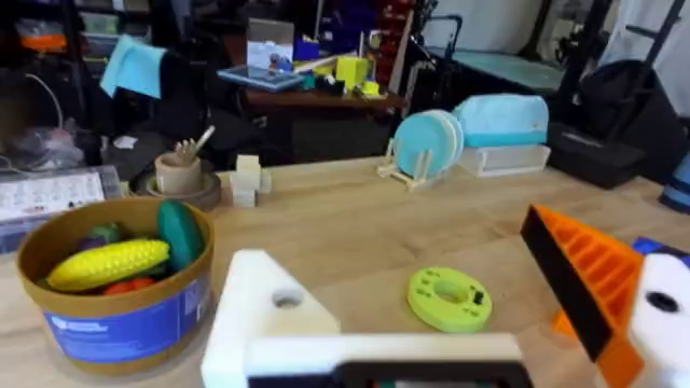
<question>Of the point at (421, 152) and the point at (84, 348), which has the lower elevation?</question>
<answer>point at (84, 348)</answer>
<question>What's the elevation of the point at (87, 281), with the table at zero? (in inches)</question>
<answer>2.9</answer>
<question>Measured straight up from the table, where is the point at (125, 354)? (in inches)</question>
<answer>1.3</answer>
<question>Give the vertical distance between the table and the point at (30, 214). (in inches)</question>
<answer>1.4</answer>
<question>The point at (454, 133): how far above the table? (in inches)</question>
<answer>4.1</answer>
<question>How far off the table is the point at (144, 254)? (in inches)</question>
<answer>3.2</answer>
